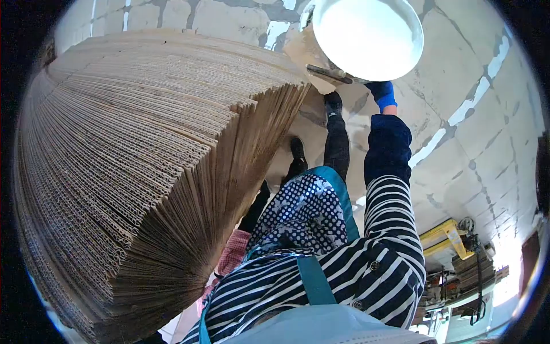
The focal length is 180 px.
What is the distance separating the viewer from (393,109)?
0.401 metres

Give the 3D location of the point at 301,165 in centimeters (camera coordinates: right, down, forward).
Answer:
(12.8, -6.5, 109.7)

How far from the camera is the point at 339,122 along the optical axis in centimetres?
76.6

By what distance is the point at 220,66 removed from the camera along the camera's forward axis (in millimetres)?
300

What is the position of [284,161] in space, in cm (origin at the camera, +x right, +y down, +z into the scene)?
(2.3, -8.8, 108.2)

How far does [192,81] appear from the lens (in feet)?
0.741

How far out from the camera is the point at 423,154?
2.746ft

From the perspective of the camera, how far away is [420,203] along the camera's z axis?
114.3 cm

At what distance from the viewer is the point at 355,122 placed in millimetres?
878

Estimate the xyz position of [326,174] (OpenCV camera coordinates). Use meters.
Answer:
(0.161, -0.004, 0.598)

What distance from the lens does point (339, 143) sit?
0.698m

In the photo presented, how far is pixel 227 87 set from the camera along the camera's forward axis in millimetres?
240

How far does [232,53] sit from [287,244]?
0.622 meters
